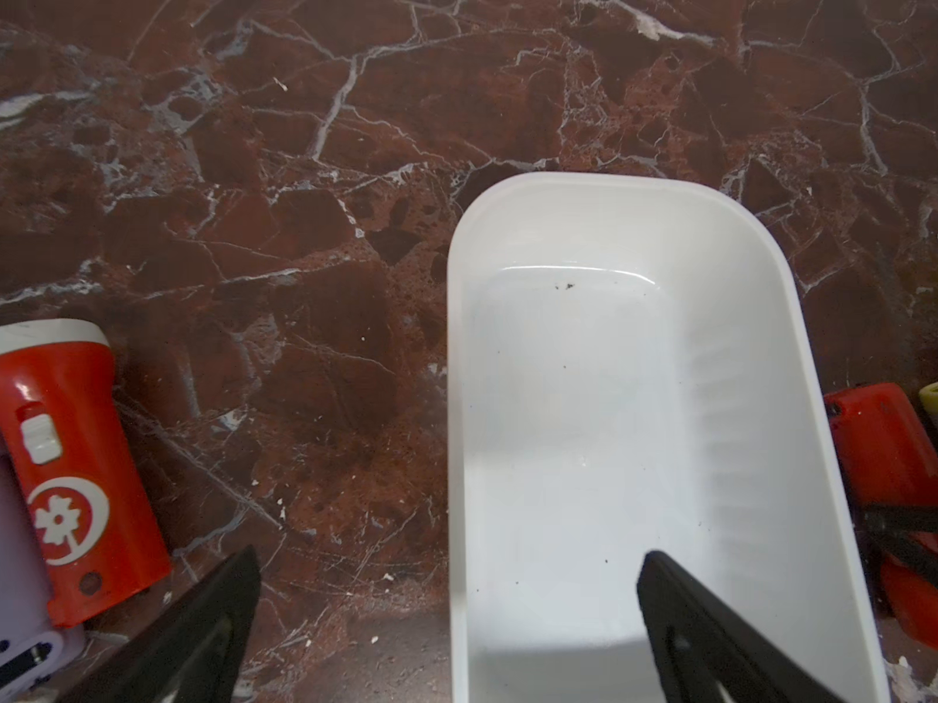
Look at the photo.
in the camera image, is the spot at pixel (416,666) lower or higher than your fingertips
lower
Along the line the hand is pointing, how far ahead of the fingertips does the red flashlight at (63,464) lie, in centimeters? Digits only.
6.2
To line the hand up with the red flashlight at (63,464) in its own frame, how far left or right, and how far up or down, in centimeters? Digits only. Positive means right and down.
(-15.7, 2.4)
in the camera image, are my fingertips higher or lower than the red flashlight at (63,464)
lower
